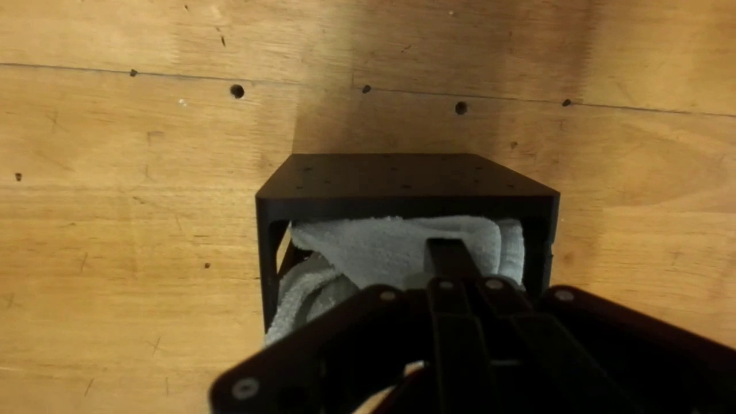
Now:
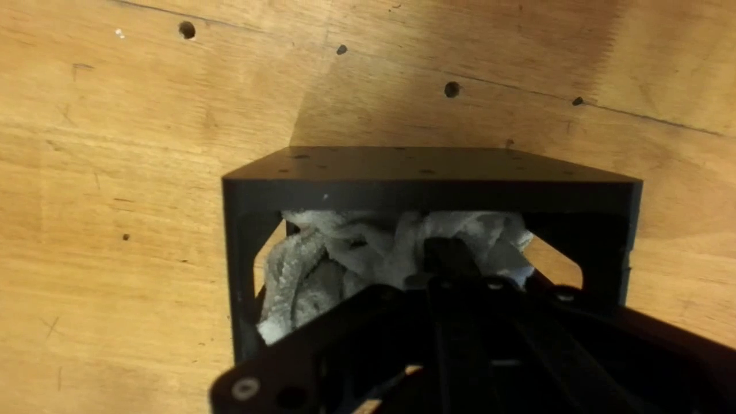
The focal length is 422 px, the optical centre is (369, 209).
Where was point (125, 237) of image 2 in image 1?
[206, 265]
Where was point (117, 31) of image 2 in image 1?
[180, 100]
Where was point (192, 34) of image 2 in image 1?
[241, 94]
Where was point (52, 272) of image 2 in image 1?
[151, 302]
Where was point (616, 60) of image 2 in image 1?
[594, 64]
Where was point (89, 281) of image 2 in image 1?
[182, 305]
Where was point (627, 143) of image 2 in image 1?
[611, 131]
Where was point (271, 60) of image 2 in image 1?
[309, 106]
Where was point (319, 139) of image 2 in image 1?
hidden
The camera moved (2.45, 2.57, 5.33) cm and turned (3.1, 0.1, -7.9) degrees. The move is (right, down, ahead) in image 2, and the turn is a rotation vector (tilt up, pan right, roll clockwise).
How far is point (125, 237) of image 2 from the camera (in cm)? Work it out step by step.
Match in image 1: (206, 265)
Lens distortion: small
With the camera's turn undone = (206, 265) rotated by (-3.1, -0.1, 7.9) degrees = (196, 265)
Parallax in x = 196 - 125 = 71 px
Pixels from centre = 196 - 369 = -173 px
Depth = (focal length × move right - pixels from centre × move ahead) / parallax = (422 × 2.45 - (-173) × 5.33) / 71 = (1033.9 - (-922.09)) / 71 = 1955.99 / 71 = 27.5 cm
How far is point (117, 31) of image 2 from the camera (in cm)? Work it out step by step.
Match in image 1: (180, 100)
Lens distortion: small
With the camera's turn undone = (180, 100) rotated by (-3.1, -0.1, 7.9) degrees = (197, 99)
Parallax in x = 197 - 117 = 80 px
Pixels from centre = 197 - 369 = -172 px
Depth = (focal length × move right - pixels from centre × move ahead) / parallax = (422 × 2.45 - (-172) × 5.33) / 80 = (1033.9 - (-916.76)) / 80 = 1950.66 / 80 = 24.4 cm
